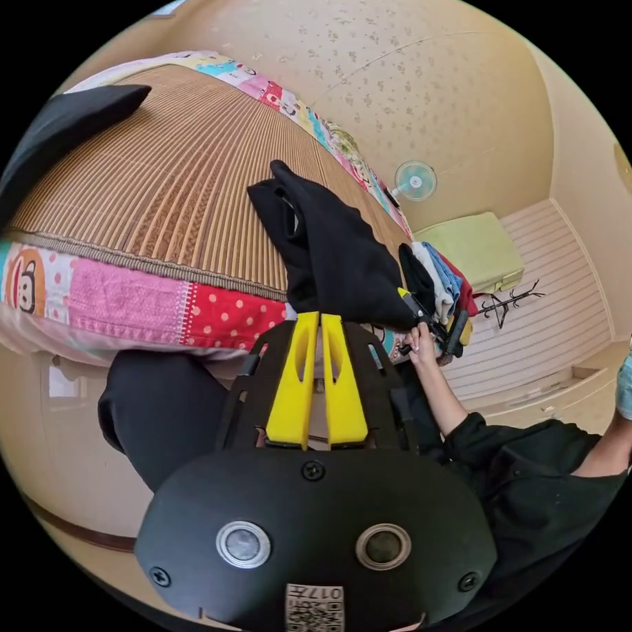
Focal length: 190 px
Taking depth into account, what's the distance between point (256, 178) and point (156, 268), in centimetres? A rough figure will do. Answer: 27 cm
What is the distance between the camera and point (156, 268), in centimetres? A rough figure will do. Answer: 15 cm from the camera.
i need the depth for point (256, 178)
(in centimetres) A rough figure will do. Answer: I'd estimate 31 cm.
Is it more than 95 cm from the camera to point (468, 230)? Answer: yes
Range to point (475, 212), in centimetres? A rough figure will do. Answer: Somewhere near 182 cm.
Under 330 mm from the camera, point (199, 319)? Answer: yes
